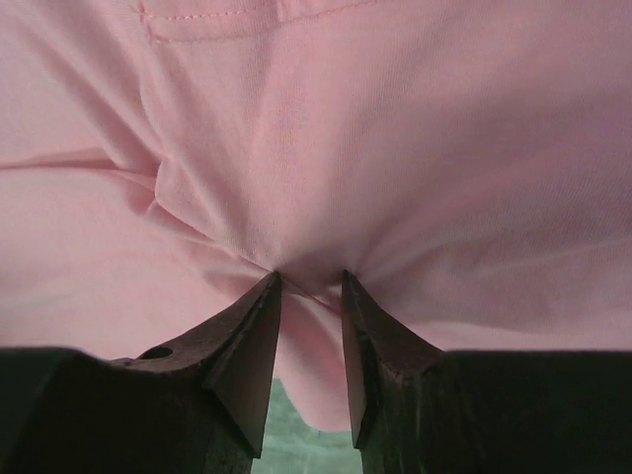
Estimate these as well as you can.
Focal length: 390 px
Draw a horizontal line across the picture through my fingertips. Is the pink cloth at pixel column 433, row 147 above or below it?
above
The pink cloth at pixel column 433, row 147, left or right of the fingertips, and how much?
right: 37 millimeters
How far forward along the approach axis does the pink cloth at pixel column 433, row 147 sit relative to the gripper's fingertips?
about 10 millimeters
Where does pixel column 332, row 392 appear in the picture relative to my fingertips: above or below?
below
